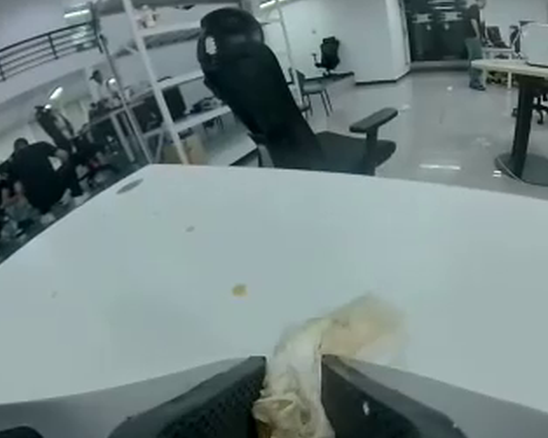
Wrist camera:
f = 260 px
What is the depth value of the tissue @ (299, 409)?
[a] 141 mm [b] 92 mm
[b] 92 mm
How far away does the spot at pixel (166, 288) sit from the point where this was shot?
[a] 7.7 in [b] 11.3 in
[a] 7.7 in
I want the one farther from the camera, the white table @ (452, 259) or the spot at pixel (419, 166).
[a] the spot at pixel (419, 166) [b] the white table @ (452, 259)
[a] the spot at pixel (419, 166)
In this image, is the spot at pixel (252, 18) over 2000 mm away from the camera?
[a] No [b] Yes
[a] No
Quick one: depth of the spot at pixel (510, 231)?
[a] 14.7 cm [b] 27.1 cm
[a] 14.7 cm
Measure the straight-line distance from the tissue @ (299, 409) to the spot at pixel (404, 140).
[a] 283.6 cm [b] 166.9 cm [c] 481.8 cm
[a] 283.6 cm
